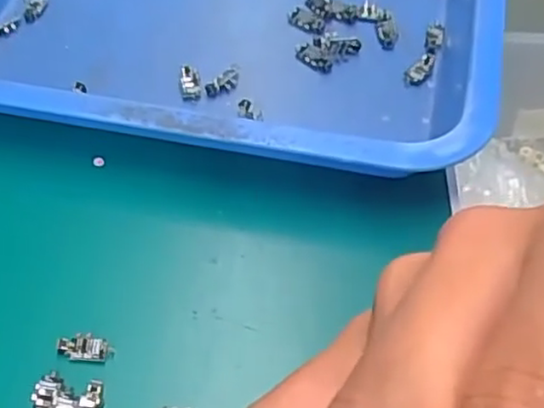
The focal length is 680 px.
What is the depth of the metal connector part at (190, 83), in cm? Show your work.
Edges: (186, 64), (193, 101)
Actual span ≈ 2.2 cm
Apparent span = √((193 − 186)² + (101 − 64)²) = 38 px
Distance from the camera = focal length × actual span ÷ apparent span = 680 × 2.2 ÷ 38 = 39.4 cm
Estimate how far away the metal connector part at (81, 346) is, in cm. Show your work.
Edges: (56, 347), (112, 349)
Actual span ≈ 2.7 cm
Apparent span = √((112 − 56)² + (349 − 347)²) = 56 px
Distance from the camera = focal length × actual span ÷ apparent span = 680 × 2.7 ÷ 56 = 32.8 cm
